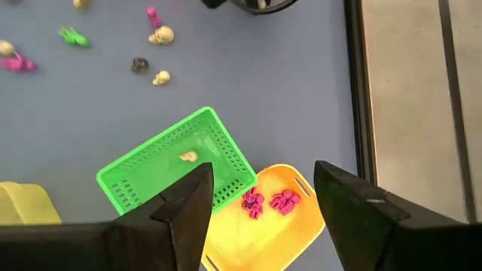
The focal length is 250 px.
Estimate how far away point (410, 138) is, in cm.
130.9
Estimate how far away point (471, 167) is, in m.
1.358
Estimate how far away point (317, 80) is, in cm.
38.2
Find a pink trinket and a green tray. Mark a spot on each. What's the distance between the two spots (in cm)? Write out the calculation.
Pink trinket: at (151, 11), depth ~ 31.7 cm
Green tray: at (147, 169), depth ~ 32.8 cm
Gap in the image plane ~ 20.6 cm
Depth gap = 32.8 - 31.7 = 1.1 cm
Total distance = sqrt(gap in the image plane**2 + depth gap**2) = sqrt(20.6**2 + 1.1**2) = 20.6 cm
